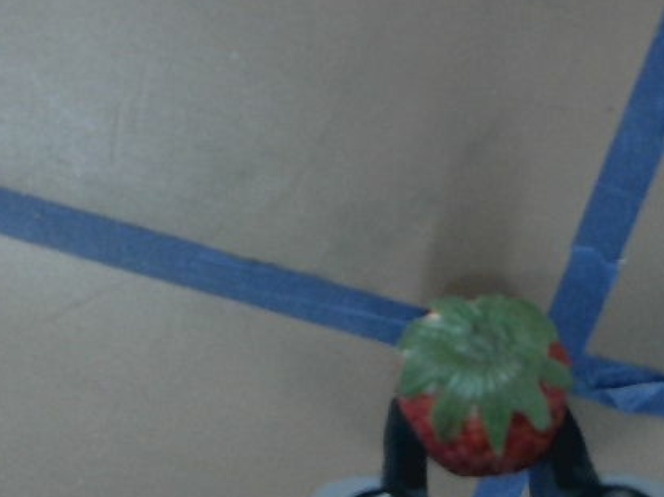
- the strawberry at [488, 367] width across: 3.0 cm
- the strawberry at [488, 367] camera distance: 13.0 cm
